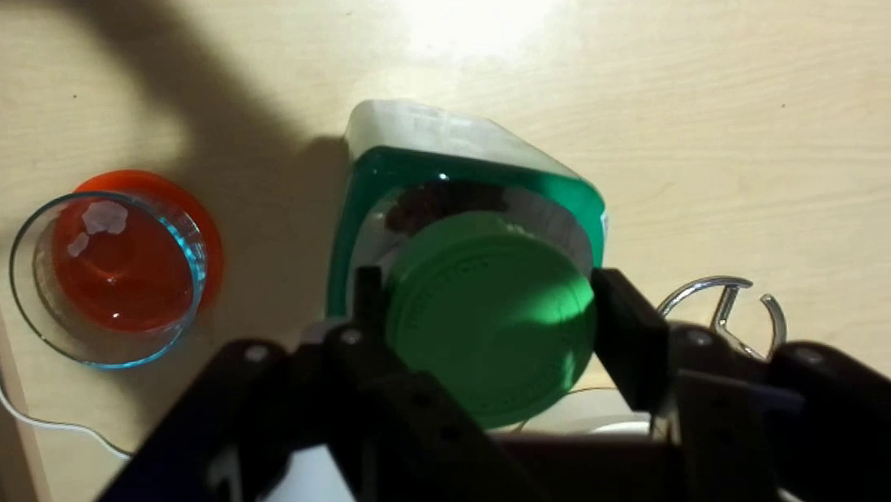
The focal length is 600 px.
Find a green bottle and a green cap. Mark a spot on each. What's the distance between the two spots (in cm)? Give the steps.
Green bottle: at (474, 217), depth ~ 15.6 cm
Green cap: at (492, 306), depth ~ 14.7 cm
Difference in the image plane ~ 2.3 cm
Depth difference = 15.6 - 14.7 = 0.9 cm
Total distance = sqrt(difference in the image plane**2 + depth difference**2) = sqrt(2.3**2 + 0.9**2) = 2.5 cm
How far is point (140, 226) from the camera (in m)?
0.529
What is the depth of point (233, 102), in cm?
51.7
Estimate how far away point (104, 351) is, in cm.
52.1
